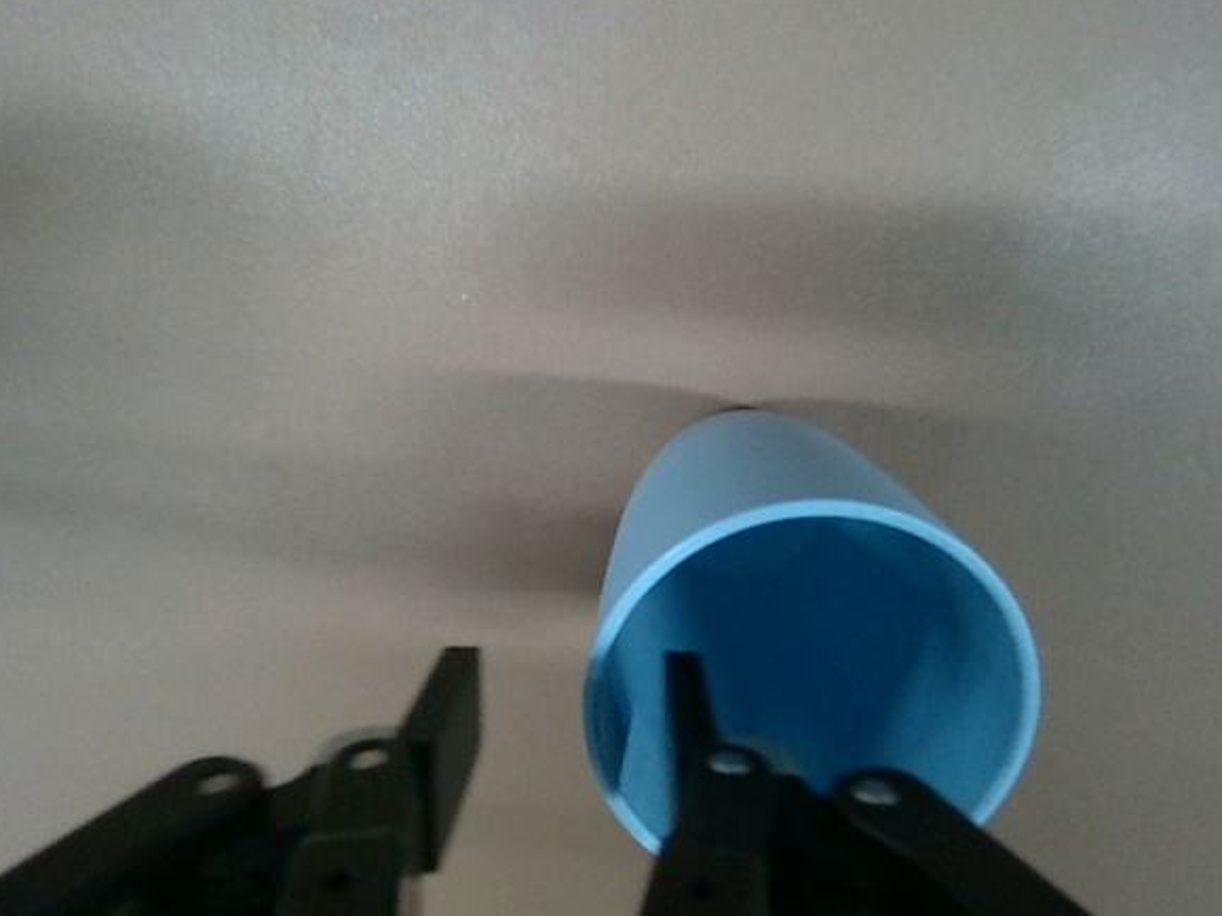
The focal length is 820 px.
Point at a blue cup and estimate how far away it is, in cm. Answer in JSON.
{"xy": [860, 640], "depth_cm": 20.0}
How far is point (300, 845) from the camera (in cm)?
9.4
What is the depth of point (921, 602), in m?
0.182
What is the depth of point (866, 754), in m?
0.173
